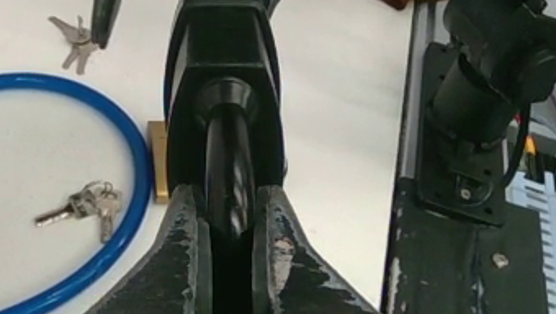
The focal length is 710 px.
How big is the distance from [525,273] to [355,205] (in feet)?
0.424

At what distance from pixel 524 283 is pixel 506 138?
0.134 metres

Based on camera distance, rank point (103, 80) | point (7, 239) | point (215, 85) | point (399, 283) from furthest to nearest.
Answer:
point (103, 80) > point (399, 283) > point (7, 239) > point (215, 85)

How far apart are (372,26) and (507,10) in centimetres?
20.1

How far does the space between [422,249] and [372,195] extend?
0.054m

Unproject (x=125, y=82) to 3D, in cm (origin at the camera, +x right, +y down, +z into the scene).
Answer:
(-11.9, -5.8, 54.3)

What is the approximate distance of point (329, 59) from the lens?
0.625m

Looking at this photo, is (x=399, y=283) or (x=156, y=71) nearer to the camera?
(x=399, y=283)

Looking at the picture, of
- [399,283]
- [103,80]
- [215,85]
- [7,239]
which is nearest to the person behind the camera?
[215,85]

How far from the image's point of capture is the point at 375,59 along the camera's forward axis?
64.2cm

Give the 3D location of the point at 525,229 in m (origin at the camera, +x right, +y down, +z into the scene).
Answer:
(0.186, 0.054, 0.547)

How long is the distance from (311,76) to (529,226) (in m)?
0.210

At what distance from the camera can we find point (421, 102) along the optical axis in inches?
23.96

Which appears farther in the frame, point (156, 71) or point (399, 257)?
point (156, 71)

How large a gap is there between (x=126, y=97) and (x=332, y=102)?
0.170 meters

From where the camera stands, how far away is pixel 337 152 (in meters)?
0.553

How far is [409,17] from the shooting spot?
0.702 m

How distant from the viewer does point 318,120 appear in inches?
22.51

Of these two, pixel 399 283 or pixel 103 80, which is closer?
pixel 399 283

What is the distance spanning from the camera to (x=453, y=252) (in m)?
0.516

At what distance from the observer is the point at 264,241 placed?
0.353ft

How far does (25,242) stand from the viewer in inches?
17.10

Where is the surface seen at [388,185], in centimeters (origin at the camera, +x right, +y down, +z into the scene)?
(8.3, 2.1, 54.4)
